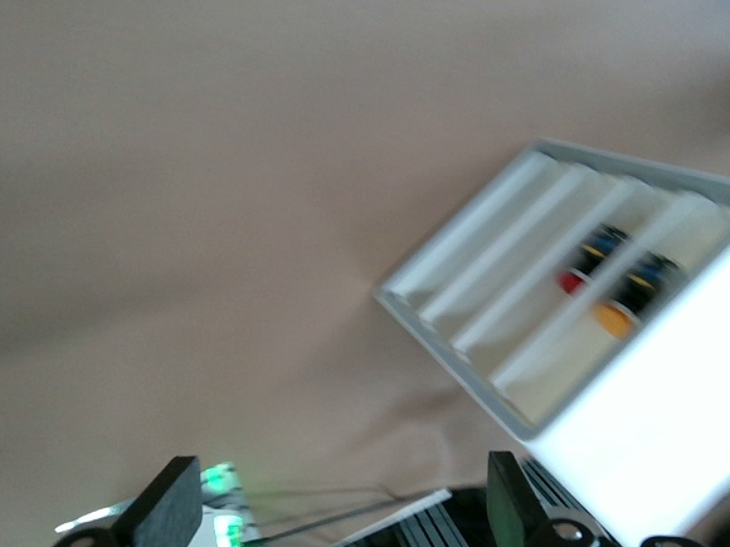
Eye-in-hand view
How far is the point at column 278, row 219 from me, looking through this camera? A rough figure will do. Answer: 52 centimeters
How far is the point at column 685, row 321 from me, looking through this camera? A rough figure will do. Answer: 36 centimeters
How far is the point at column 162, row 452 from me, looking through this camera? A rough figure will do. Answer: 59 centimeters
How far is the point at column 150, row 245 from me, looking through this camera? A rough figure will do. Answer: 48 centimeters
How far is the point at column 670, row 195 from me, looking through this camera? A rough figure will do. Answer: 46 centimeters
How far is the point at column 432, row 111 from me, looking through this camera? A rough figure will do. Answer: 54 centimeters
